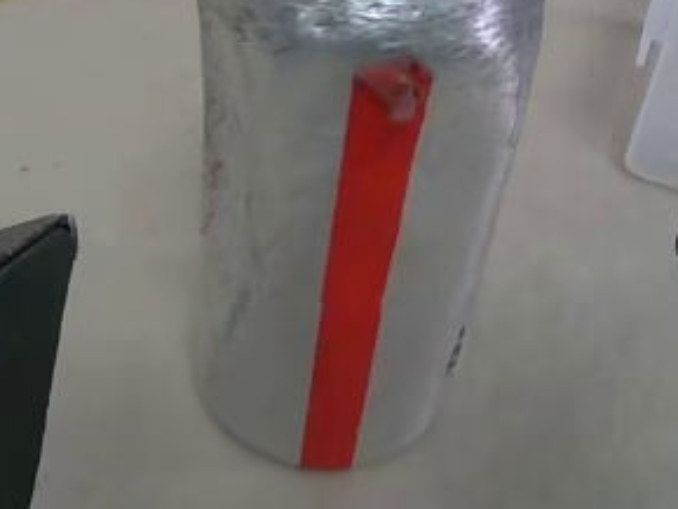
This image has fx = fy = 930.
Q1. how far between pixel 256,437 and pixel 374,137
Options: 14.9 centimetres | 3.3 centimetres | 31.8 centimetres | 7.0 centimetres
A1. 7.0 centimetres

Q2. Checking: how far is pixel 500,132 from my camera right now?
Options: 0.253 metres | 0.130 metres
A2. 0.130 metres

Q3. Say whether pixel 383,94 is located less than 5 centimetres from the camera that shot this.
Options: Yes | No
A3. No

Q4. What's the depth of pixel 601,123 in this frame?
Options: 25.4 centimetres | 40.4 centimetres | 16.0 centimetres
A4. 25.4 centimetres

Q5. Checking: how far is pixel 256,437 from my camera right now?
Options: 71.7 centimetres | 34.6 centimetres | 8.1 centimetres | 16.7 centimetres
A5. 16.7 centimetres

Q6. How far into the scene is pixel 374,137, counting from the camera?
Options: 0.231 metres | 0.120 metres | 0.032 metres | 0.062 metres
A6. 0.120 metres

